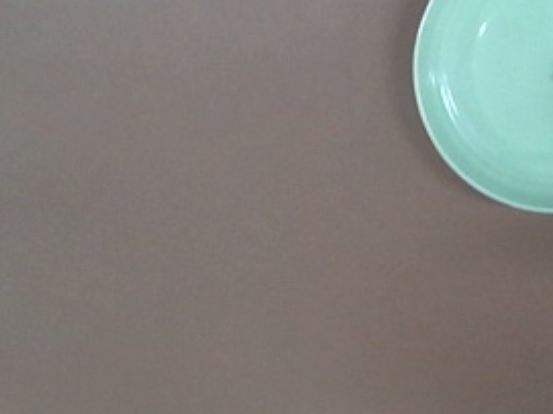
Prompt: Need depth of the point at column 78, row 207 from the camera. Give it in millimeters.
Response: The depth is 633 millimeters.

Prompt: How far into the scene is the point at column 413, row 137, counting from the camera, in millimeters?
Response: Its depth is about 565 millimeters.

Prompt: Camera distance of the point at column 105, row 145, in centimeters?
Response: 61.6 centimeters.

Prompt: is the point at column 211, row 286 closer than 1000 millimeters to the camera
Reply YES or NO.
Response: YES.

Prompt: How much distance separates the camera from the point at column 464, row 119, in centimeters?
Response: I'd say 54.6 centimeters.

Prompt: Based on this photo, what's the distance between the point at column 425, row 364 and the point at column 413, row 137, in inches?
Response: Around 7.0 inches, point to point.

